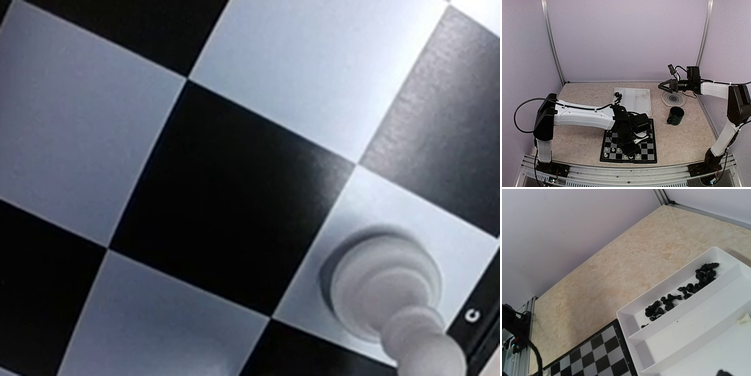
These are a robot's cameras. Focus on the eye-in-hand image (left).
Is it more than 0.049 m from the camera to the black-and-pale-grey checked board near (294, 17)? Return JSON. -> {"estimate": true}
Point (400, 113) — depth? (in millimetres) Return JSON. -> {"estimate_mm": 102}
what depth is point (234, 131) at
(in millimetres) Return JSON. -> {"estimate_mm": 101}
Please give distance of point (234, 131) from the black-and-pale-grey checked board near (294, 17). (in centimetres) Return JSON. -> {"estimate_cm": 2.1}
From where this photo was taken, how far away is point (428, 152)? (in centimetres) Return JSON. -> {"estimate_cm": 10.4}
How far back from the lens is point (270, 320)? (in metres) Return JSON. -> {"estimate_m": 0.111}
